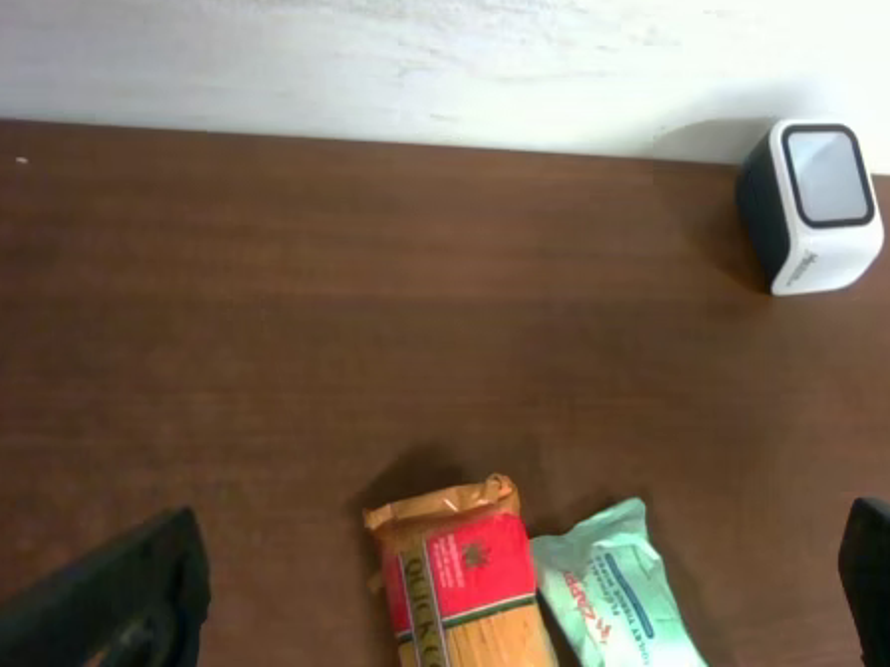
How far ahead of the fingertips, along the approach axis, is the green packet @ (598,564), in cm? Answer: 19.4 centimetres
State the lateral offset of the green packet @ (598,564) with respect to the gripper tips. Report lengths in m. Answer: 0.040 metres right
